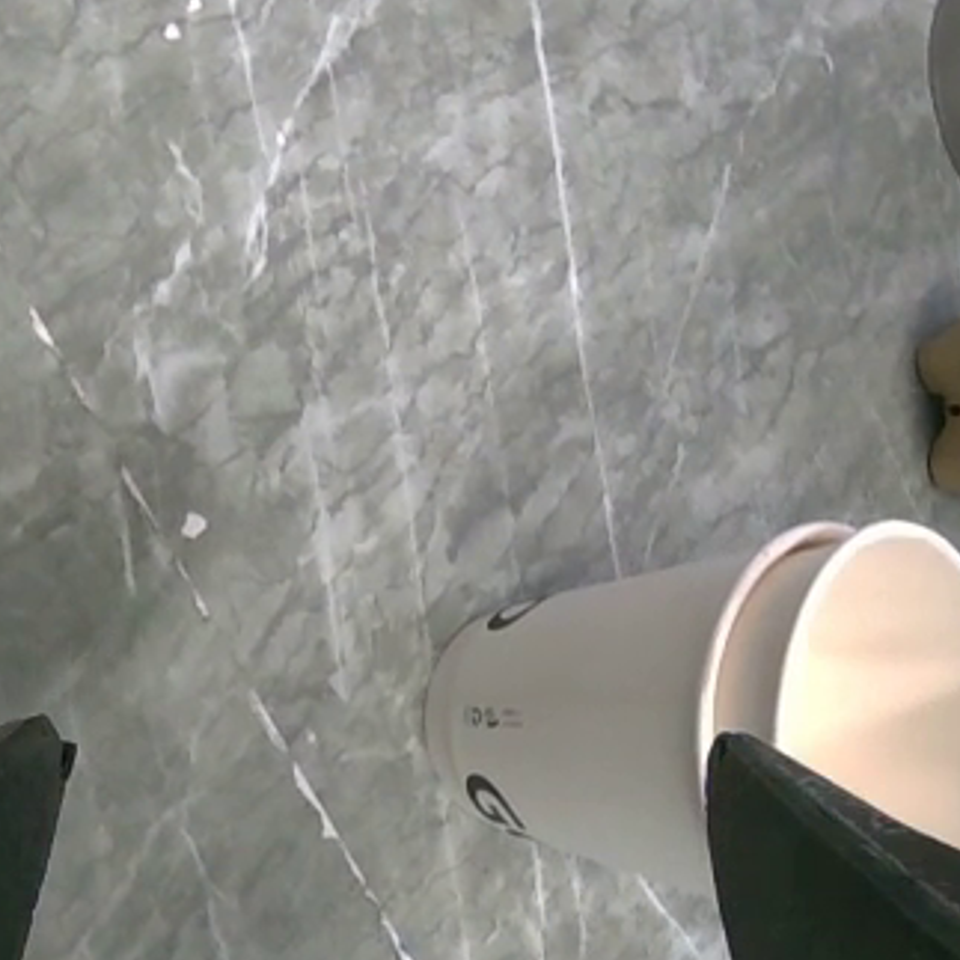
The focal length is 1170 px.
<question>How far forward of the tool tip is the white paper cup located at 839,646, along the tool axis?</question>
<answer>About 7.8cm.</answer>
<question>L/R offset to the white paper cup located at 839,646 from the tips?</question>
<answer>Looks like 9.7cm to the right.</answer>
